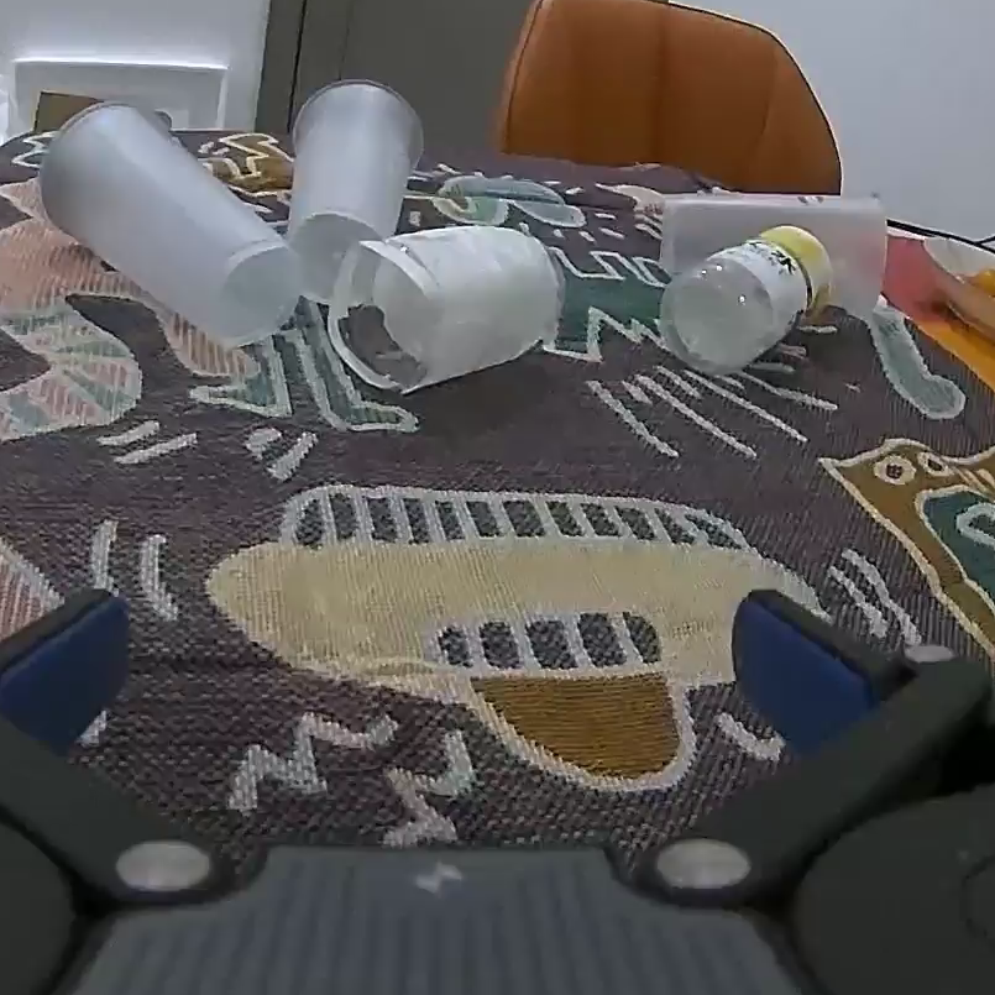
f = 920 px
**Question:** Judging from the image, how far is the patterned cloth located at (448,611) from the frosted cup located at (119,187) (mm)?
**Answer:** About 272mm

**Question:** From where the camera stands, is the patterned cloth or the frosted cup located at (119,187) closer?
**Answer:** The patterned cloth

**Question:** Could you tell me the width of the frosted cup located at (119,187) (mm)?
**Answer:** About 66mm

